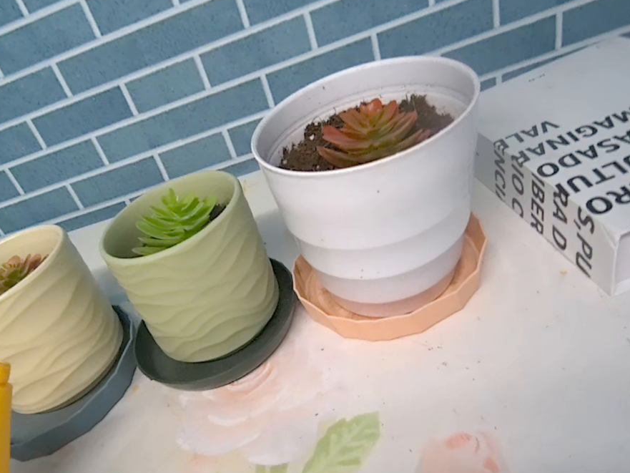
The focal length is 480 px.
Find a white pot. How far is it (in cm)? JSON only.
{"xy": [374, 218], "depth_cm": 25.9}
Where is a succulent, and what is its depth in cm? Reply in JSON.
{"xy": [378, 132], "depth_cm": 28.8}
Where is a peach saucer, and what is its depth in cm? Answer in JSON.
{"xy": [321, 304], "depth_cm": 35.6}
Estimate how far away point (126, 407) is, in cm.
35.3
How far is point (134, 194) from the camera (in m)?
0.66
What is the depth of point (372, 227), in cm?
26.3
